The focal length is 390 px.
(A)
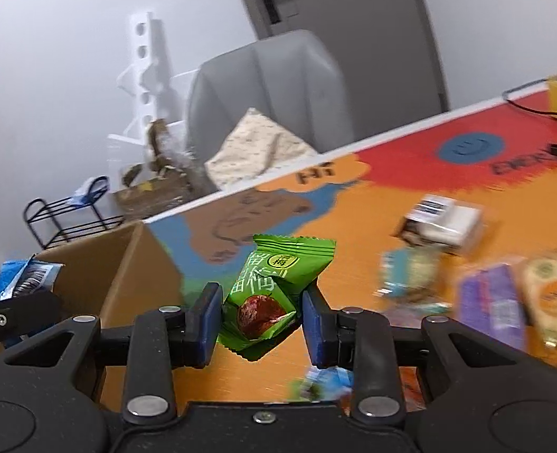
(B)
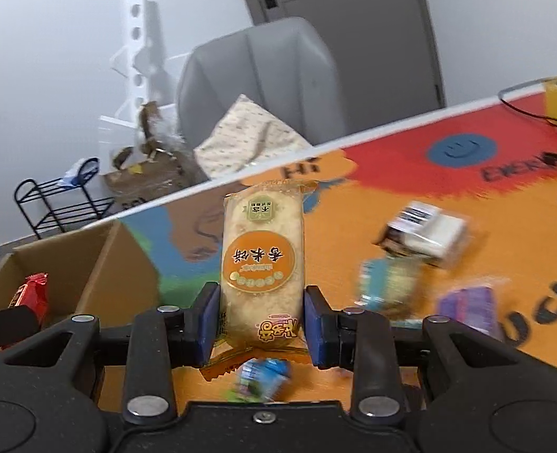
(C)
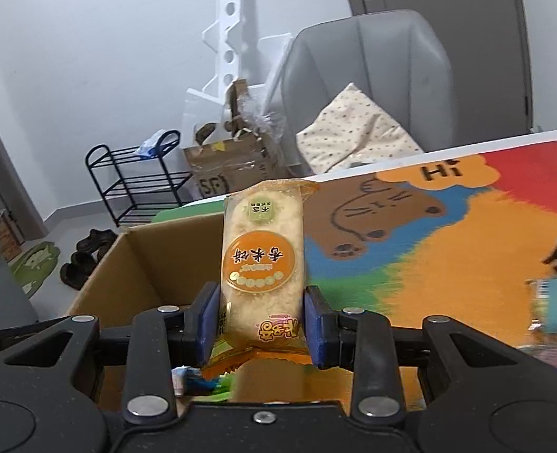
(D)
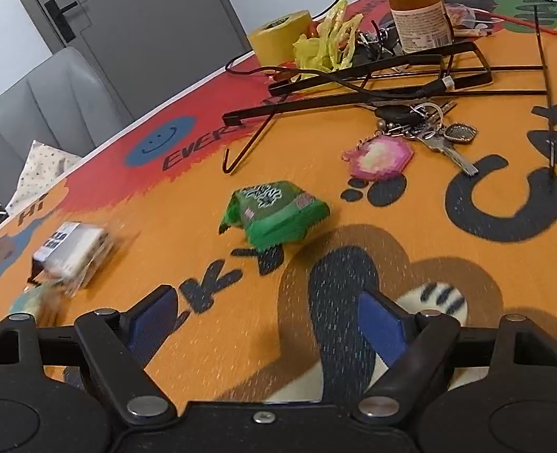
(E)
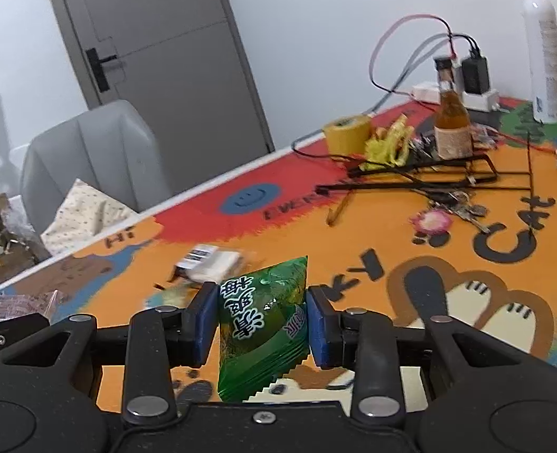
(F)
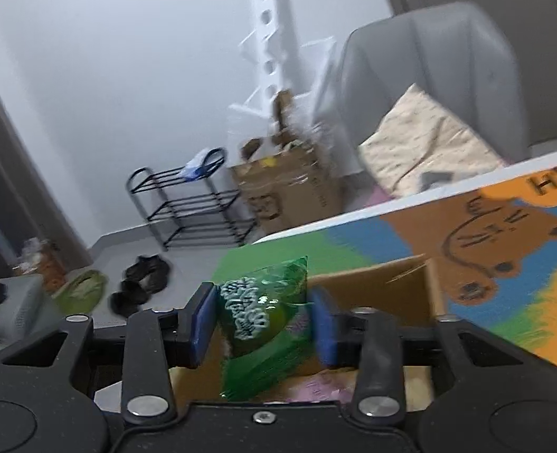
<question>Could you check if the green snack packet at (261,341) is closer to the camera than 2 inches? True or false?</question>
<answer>False.</answer>
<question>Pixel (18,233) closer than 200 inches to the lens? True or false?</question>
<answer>True.</answer>
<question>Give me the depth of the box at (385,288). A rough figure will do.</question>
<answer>It's about 10 inches away.</answer>
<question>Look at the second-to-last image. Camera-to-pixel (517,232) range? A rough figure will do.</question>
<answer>About 14 inches.</answer>
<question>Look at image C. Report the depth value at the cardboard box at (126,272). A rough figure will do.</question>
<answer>I'd say 14 inches.</answer>
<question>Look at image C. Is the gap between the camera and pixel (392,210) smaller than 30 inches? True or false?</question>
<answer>True.</answer>
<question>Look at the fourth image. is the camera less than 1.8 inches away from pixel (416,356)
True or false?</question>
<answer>False.</answer>
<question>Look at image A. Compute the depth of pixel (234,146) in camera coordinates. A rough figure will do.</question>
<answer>Pixel (234,146) sits about 43 inches away.</answer>
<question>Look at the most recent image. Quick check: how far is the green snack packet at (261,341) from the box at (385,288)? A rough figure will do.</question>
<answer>I get 6 inches.</answer>
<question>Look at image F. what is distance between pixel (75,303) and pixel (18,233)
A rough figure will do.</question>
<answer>I get 38 inches.</answer>
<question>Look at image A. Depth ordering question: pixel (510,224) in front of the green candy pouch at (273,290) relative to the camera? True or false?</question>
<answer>False.</answer>
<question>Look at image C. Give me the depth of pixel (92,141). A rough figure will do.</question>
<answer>Estimated at 90 inches.</answer>
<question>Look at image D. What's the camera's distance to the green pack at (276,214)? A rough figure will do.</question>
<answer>Its depth is about 8 inches.</answer>
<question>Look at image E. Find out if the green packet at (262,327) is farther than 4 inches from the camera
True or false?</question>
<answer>True.</answer>
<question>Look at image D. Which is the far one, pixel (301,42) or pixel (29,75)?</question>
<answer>Pixel (29,75) is further.</answer>
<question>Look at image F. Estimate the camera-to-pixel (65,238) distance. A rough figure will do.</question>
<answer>Roughly 100 inches.</answer>
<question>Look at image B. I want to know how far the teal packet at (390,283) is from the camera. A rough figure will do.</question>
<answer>About 12 inches.</answer>
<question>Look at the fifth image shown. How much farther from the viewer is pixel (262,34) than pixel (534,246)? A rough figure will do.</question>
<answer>by 54 inches</answer>
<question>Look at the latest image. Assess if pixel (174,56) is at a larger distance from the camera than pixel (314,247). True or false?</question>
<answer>True.</answer>
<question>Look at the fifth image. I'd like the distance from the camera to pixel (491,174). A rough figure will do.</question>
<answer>Approximately 18 inches.</answer>
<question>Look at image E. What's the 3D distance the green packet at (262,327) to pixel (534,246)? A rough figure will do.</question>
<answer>Roughly 13 inches.</answer>
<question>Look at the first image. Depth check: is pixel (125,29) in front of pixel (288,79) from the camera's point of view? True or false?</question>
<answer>False.</answer>
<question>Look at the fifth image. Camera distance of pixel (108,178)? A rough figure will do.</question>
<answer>That's 45 inches.</answer>
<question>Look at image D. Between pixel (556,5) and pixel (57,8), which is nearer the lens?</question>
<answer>Pixel (556,5) is nearer the lens.</answer>
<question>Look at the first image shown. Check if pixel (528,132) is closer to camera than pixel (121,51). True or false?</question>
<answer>True.</answer>
